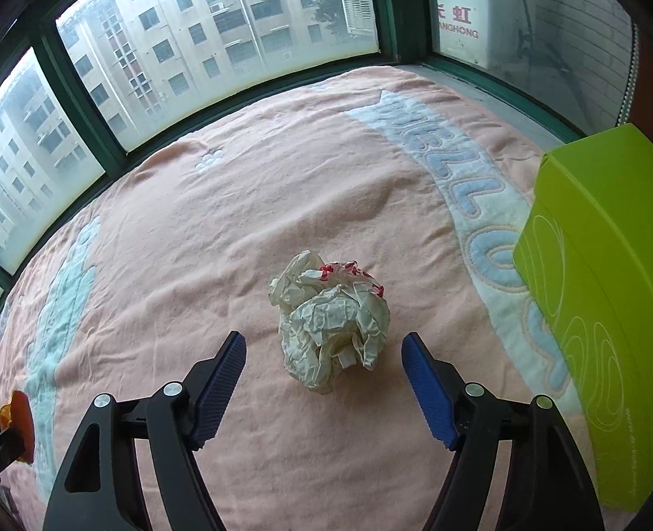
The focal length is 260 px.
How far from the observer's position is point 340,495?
0.095m

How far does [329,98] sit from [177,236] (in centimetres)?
27.5

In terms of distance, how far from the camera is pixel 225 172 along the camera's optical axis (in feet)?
0.867

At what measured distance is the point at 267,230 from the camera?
199mm

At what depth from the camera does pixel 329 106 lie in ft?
1.011

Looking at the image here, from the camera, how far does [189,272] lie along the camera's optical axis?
0.637ft

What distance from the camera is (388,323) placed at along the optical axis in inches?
4.22

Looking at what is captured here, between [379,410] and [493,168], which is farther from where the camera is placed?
[493,168]

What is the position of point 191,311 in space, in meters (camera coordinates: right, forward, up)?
(-0.098, 0.173, -0.033)

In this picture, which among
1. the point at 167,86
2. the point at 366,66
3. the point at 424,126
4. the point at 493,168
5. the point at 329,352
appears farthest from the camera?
the point at 366,66

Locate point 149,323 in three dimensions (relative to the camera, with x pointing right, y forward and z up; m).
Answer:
(-0.142, 0.175, -0.046)

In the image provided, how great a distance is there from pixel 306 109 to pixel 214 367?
33.9 cm

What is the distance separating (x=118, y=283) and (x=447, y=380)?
28.6cm

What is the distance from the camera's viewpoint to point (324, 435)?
4.55 inches

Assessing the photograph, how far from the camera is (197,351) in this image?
6.07 inches

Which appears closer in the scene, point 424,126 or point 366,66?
point 424,126

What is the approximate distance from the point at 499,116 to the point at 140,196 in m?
0.491

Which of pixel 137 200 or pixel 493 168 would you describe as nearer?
pixel 493 168

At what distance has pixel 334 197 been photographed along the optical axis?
7.95 inches

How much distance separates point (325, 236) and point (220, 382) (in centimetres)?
12.4

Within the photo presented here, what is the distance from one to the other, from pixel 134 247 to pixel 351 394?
0.261m

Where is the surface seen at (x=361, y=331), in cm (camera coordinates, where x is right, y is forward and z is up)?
(1.4, 10.0, -2.5)

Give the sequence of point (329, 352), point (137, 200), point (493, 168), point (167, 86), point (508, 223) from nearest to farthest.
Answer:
1. point (329, 352)
2. point (508, 223)
3. point (493, 168)
4. point (137, 200)
5. point (167, 86)
